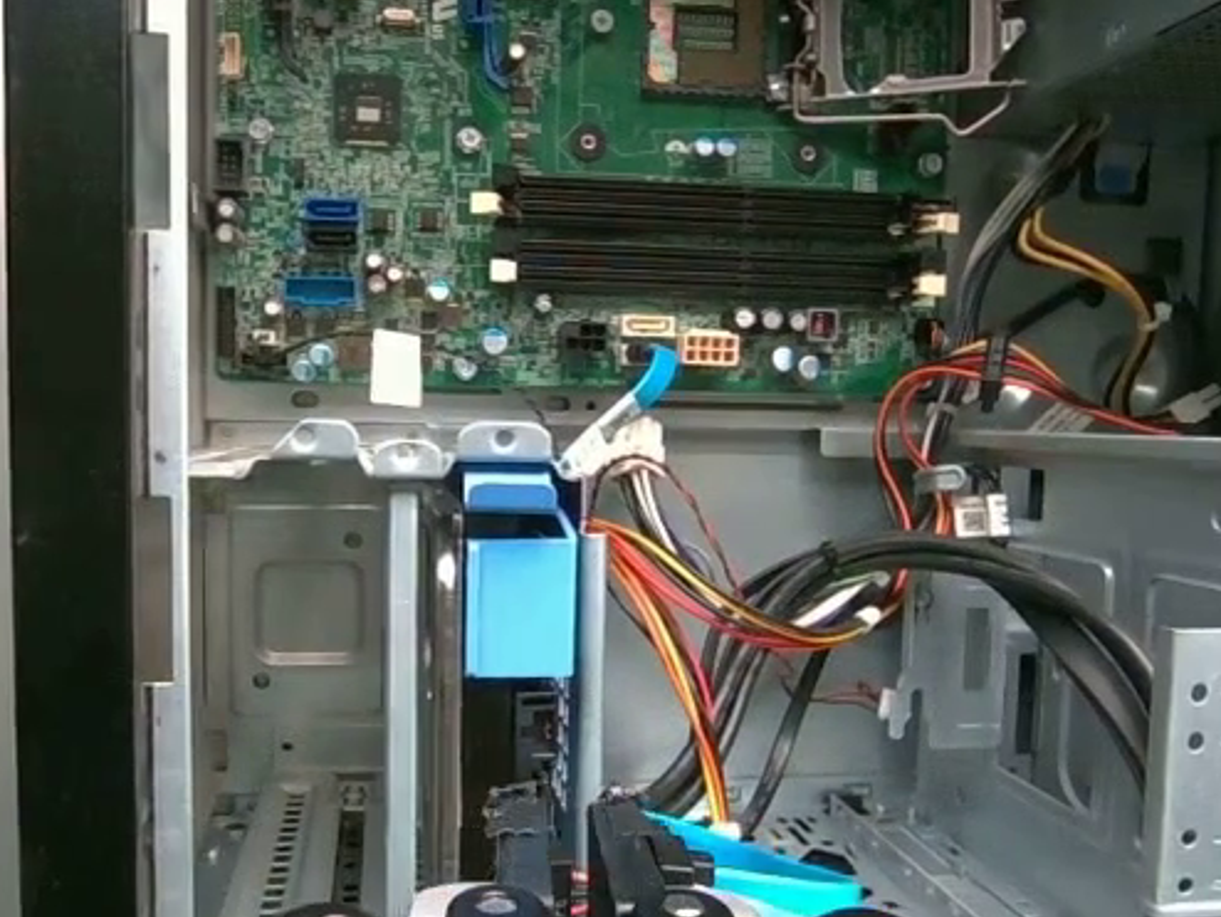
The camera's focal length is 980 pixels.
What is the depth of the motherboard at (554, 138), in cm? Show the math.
Actual size: about 24.2 cm
Edges: (216, 138), (945, 138)
Apparent size = 945 - 216 = 729 px
Depth = focal length * actual size / apparent size = 980 * 24.2 / 729 = 32.5 cm
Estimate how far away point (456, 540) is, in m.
0.191
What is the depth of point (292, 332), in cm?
31.2
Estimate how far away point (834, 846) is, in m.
0.328
